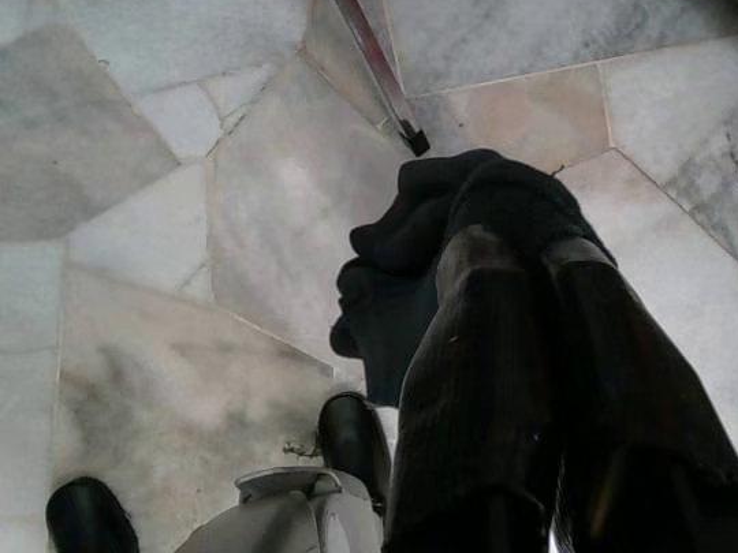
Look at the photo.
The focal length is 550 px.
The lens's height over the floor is 0.67 m.
